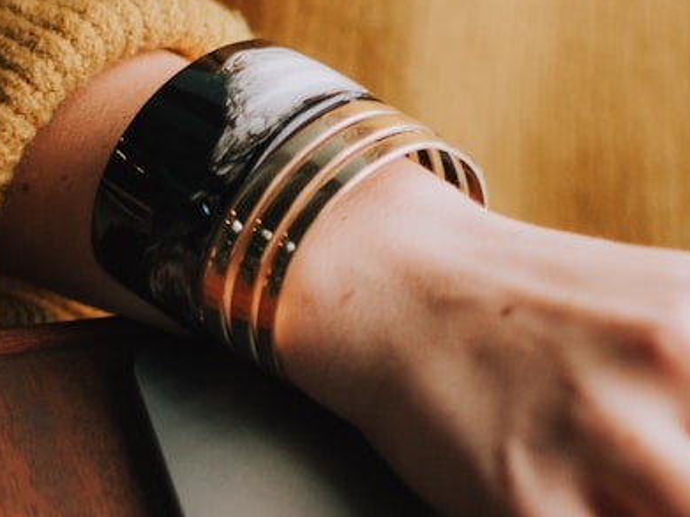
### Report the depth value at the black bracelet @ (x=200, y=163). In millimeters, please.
around 521 millimeters

